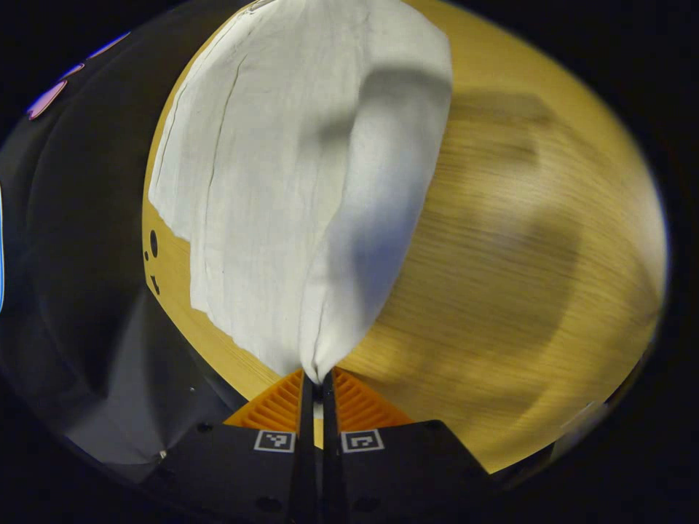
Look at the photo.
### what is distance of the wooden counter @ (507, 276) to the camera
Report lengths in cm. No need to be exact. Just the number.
8

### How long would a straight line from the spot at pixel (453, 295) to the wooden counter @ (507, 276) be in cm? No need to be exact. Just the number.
3

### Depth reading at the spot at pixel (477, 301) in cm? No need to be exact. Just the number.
9

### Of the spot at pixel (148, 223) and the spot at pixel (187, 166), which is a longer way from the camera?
spot at pixel (148, 223)

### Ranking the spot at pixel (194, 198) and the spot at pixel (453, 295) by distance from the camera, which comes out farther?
spot at pixel (194, 198)

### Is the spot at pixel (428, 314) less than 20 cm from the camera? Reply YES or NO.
YES

